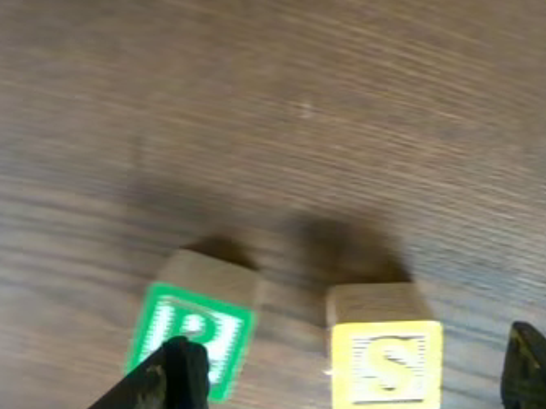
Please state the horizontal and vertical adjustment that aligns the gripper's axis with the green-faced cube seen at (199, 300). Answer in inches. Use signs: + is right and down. -1.5, 0.9
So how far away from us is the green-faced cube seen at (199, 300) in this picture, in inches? 5.8
